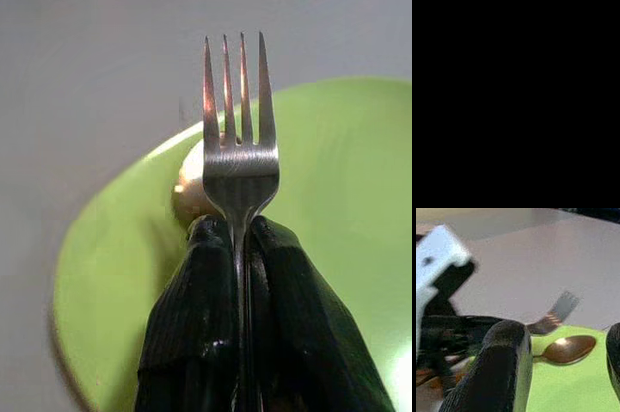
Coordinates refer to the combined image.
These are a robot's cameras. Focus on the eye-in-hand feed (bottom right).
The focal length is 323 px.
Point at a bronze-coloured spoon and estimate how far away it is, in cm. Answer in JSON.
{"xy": [565, 350], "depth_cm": 36.2}
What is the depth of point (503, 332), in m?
0.088
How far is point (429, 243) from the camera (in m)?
0.231
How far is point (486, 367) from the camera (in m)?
0.069
